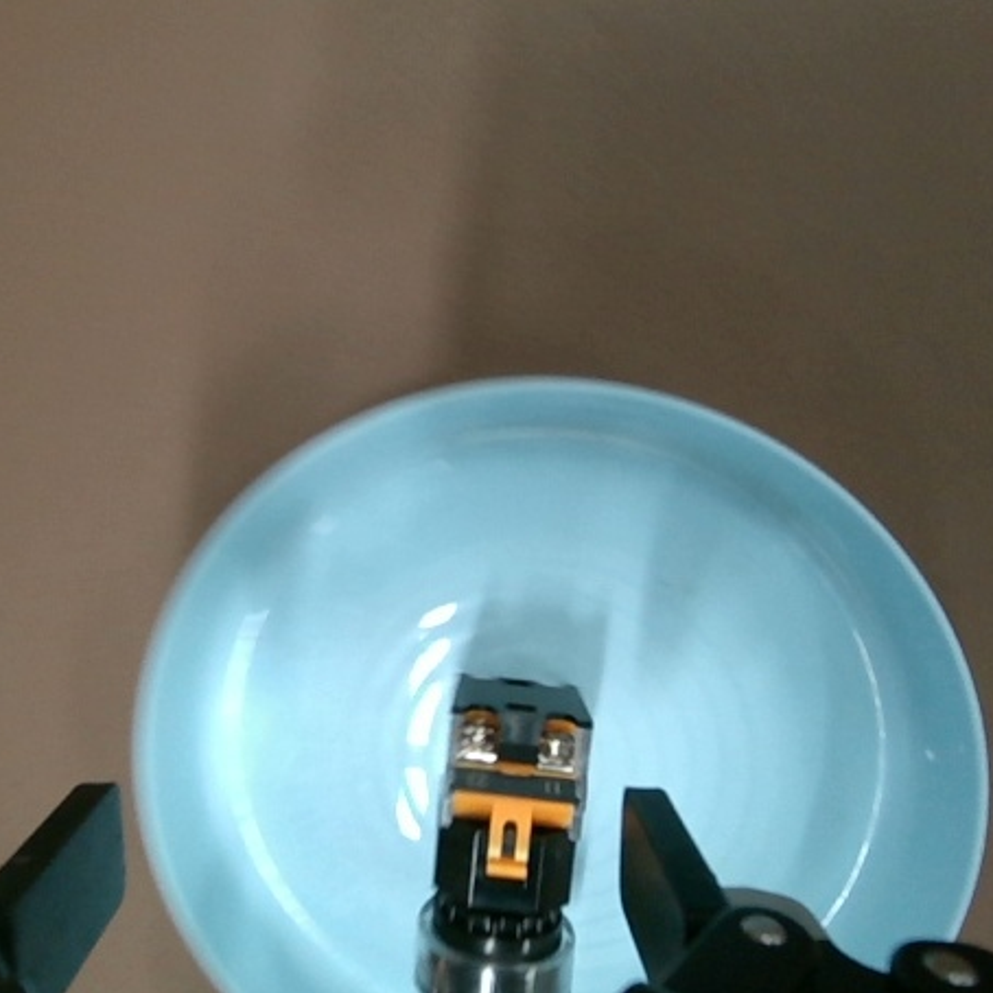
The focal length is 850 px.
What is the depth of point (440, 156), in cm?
18.5
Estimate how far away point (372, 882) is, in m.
0.21
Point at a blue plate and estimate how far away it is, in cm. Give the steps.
Pixel: (611, 539)
Endpoints: (136, 786), (943, 619)
Span in the image = √((943 - 136)² + (786 - 619)²) = 824 px
Actual span ≈ 18.1 cm
Distance from the camera = focal length · actual span / span in the image = 850 · 18.1 / 824 = 18.7 cm
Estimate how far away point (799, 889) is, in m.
0.20
